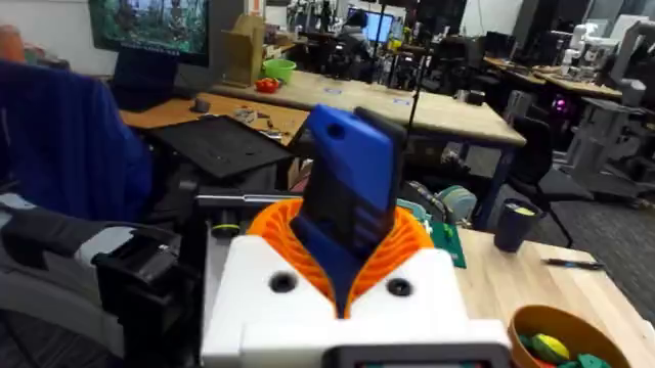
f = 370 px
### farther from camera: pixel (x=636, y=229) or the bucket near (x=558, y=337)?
Pixel (x=636, y=229).

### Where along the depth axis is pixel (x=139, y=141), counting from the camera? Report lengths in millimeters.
Roughly 1469 millimeters from the viewpoint.

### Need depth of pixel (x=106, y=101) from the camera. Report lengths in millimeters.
Roughly 1299 millimeters from the viewpoint.

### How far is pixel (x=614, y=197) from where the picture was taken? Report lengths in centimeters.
Depth: 320 centimeters.

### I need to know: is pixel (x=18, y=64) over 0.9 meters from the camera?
yes

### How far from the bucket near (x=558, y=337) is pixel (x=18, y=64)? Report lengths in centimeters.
166 centimeters or so.

